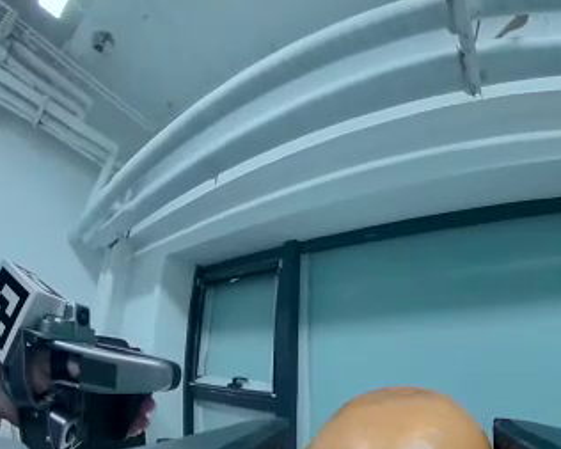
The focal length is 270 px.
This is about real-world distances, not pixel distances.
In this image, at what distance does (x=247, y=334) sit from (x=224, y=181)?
37.85 inches

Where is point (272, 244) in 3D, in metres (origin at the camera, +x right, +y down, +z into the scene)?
(-0.053, 0.123, 1.798)

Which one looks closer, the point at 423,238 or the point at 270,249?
the point at 423,238

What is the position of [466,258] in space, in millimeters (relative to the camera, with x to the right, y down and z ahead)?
(865, 129, 1064)

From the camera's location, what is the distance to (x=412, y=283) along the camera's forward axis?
3.922ft

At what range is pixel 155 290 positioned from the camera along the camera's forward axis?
2063mm

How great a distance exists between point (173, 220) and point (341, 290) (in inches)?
53.82

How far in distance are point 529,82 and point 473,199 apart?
57.1 centimetres

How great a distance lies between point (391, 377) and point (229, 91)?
142.1cm

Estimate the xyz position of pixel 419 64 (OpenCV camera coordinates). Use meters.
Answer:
(0.421, -0.583, 0.821)

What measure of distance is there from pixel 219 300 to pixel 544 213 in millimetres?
2183

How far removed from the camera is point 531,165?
2.465ft

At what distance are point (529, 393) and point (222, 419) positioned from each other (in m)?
1.89

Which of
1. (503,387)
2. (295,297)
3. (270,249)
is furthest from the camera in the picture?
(270,249)

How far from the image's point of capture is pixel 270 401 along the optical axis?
137.2 cm

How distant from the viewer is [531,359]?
668 millimetres

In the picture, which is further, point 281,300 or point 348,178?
point 281,300

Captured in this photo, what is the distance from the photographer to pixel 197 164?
1.50 m

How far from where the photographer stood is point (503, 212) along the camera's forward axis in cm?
99.4

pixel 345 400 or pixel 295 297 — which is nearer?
pixel 345 400

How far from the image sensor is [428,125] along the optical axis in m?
1.03

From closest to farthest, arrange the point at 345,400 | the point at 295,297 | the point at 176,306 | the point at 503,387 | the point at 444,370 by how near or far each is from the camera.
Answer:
1. the point at 503,387
2. the point at 444,370
3. the point at 345,400
4. the point at 295,297
5. the point at 176,306

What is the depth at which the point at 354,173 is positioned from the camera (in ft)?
4.21
